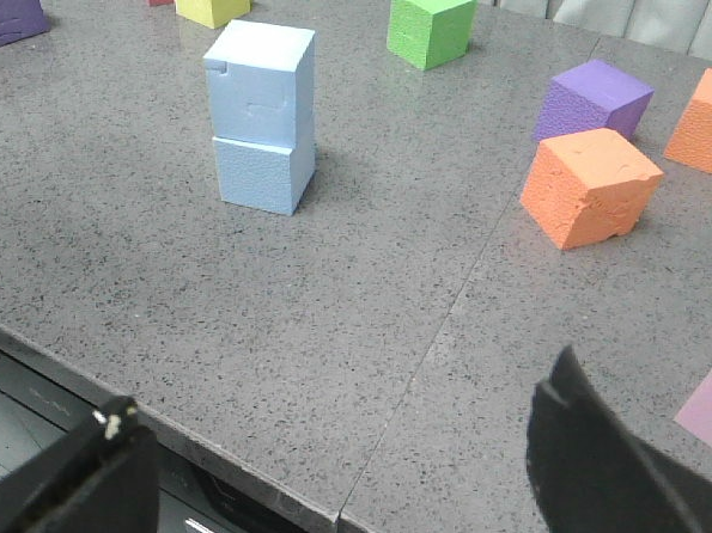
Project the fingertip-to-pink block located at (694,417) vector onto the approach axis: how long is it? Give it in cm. Around 19.1 cm.
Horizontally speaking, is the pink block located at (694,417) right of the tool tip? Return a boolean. True
